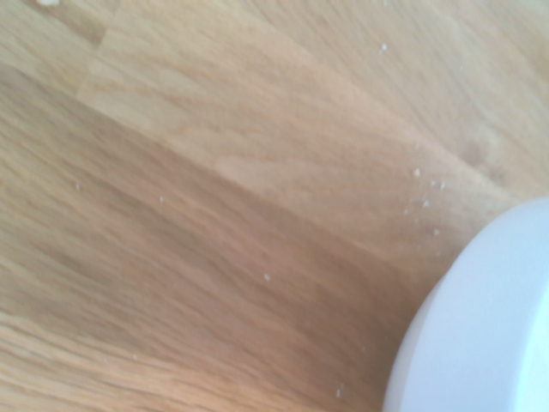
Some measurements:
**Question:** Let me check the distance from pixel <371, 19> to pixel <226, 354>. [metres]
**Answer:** 0.117 metres

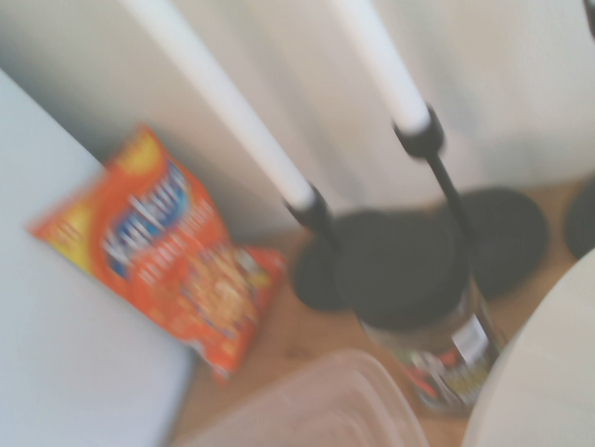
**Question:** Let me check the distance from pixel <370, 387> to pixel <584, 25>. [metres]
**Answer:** 0.275 metres

